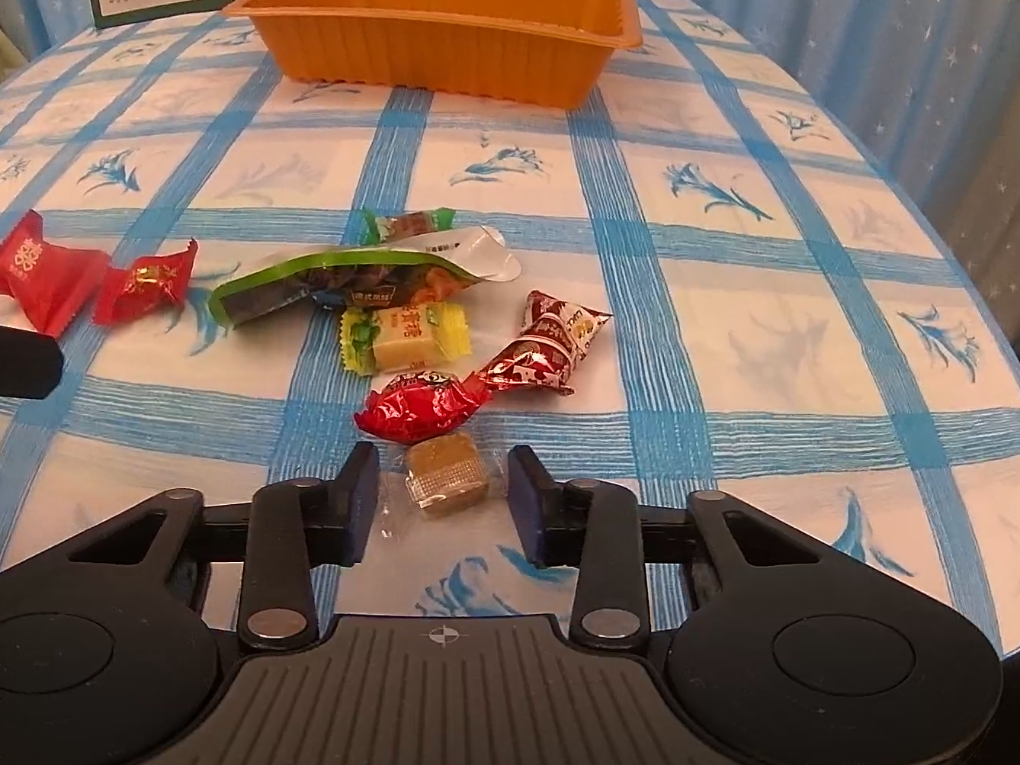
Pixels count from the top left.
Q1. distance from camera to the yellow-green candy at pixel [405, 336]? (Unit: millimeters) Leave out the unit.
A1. 194

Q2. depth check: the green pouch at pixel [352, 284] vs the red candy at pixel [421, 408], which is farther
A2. green pouch

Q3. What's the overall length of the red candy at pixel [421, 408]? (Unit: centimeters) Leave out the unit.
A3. 4.1

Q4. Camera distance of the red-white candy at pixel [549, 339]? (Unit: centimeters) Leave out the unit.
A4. 18.8

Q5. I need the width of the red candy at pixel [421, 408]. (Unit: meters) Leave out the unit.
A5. 0.021

